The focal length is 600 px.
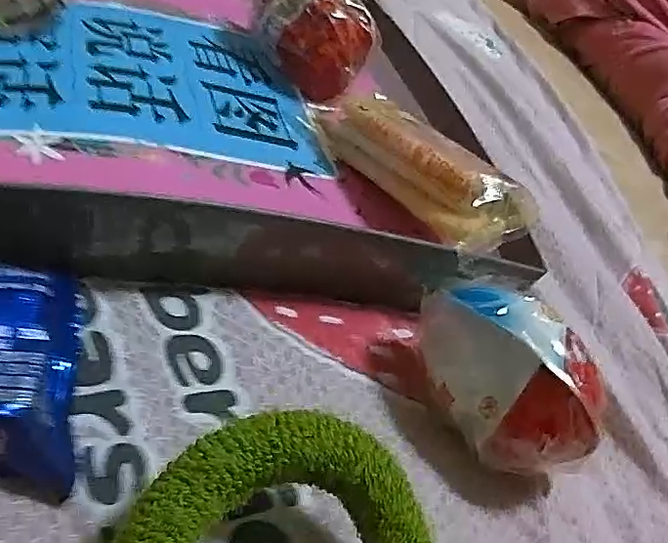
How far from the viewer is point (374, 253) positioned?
0.653 feet

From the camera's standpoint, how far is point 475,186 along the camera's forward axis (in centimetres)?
22.6

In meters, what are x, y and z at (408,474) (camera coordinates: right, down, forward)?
(0.024, 0.058, 0.171)

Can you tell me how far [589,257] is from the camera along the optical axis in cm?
34.5

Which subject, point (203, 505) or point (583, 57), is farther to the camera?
point (583, 57)

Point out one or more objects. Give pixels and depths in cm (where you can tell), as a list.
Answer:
- fuzzy green hair ring (393, 535)
- wrapped red ball (520, 379): 16.8 cm
- shallow grey box (59, 233): 15.0 cm

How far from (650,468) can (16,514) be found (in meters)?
0.263

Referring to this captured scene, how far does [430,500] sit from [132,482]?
0.087 metres

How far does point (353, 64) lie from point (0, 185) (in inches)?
7.44

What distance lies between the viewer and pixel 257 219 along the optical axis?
0.172m

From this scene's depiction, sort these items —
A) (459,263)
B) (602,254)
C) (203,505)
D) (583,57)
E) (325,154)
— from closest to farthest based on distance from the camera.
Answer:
(203,505) < (459,263) < (325,154) < (602,254) < (583,57)

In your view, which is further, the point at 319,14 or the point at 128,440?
the point at 319,14

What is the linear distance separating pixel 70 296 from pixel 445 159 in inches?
5.86

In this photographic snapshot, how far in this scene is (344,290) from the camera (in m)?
0.209

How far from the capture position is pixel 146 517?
0.344ft

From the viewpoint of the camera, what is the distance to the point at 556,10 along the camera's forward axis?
0.818m

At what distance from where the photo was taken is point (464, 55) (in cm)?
45.9

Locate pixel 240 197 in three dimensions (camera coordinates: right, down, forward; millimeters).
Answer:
(-32, -27, 216)
